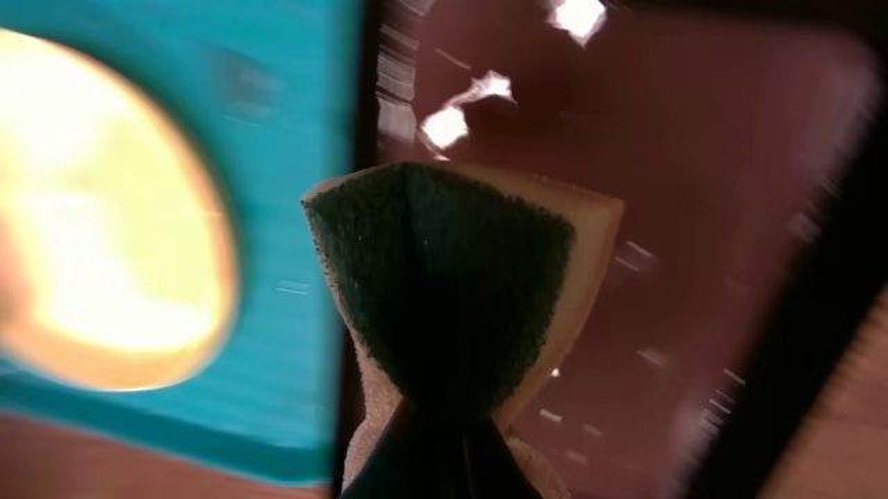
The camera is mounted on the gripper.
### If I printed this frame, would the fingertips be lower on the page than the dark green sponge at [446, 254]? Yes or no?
Yes.

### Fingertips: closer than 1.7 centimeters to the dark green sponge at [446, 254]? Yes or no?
No.

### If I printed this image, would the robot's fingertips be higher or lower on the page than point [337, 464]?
Higher.

